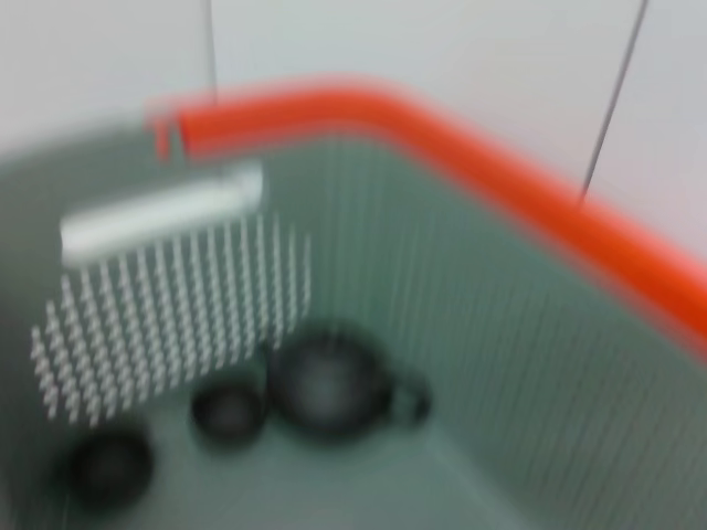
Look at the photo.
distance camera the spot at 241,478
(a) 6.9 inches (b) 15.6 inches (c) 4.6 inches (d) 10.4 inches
(b)
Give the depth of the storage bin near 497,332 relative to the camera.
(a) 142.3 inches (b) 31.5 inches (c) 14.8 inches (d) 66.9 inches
(c)
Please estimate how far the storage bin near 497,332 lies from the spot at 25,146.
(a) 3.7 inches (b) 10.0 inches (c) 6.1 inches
(b)
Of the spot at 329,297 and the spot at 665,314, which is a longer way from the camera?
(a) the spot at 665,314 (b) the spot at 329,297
(b)
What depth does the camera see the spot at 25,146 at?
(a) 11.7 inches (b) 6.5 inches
(a)
